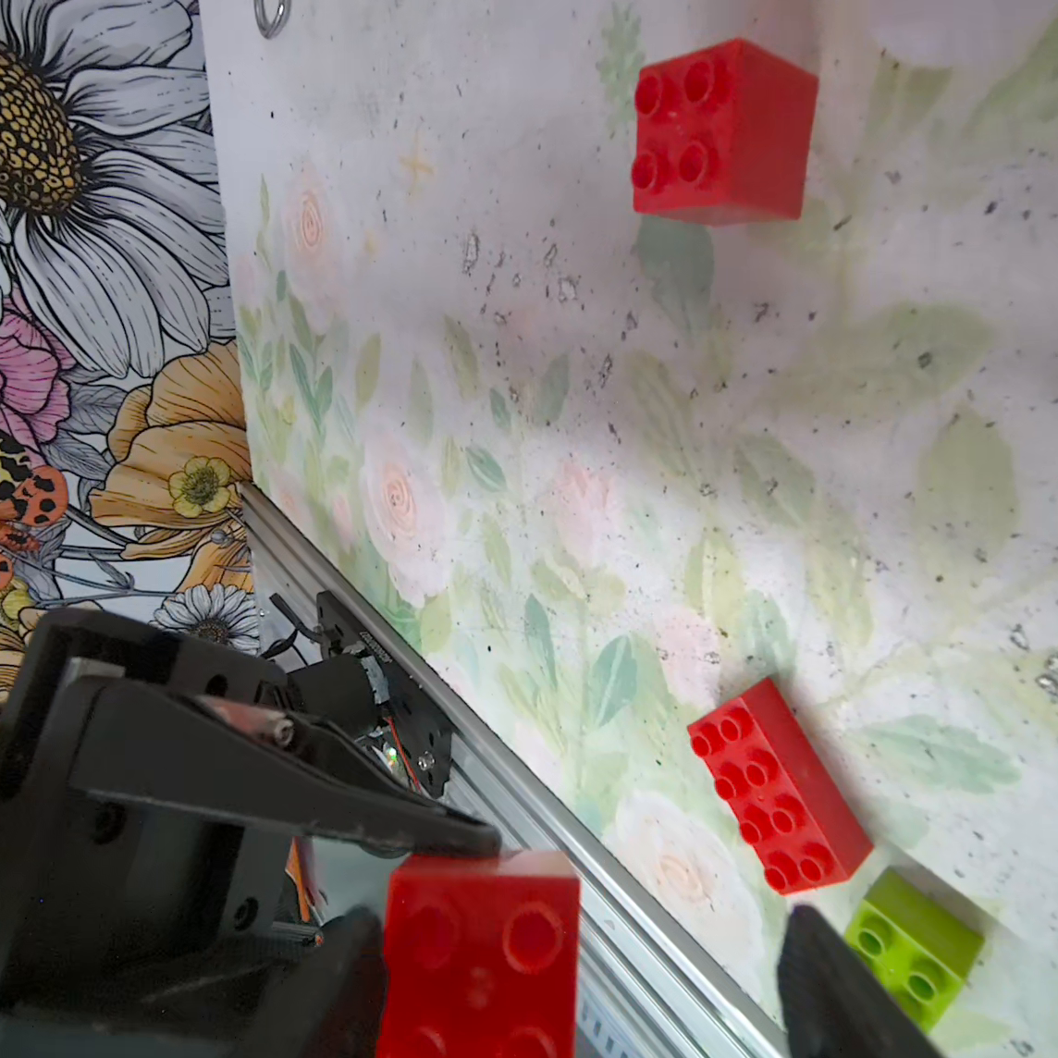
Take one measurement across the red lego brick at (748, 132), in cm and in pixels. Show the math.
Real size ≈ 4.7 cm
Edges: (638, 127), (809, 135)
Apparent size = √((809 - 638)² + (135 - 127)²) = 171 px
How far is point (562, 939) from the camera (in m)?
0.10
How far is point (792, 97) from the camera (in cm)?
16.5
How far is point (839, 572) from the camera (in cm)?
19.8
